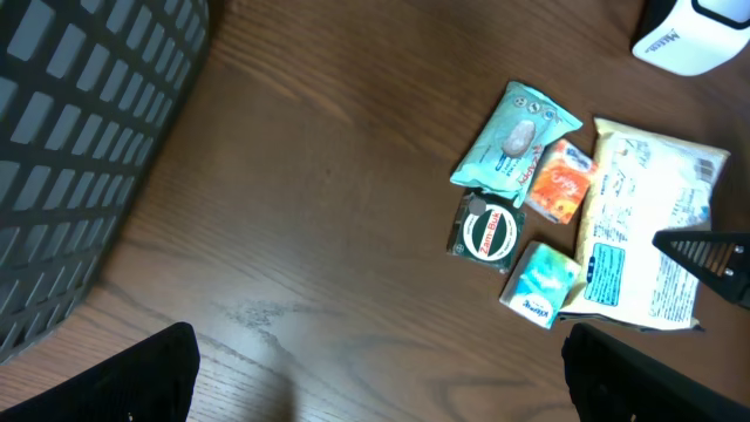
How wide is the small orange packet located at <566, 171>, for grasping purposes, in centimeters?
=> 5.3 cm.
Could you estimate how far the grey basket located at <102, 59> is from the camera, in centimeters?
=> 20.9 cm.
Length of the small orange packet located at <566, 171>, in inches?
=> 3.0 in.
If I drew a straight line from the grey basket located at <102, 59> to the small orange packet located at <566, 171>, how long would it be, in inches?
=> 15.2 in.
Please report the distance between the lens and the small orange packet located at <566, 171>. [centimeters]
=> 38.1 cm.
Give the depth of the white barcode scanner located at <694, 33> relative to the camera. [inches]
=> 14.9 in.
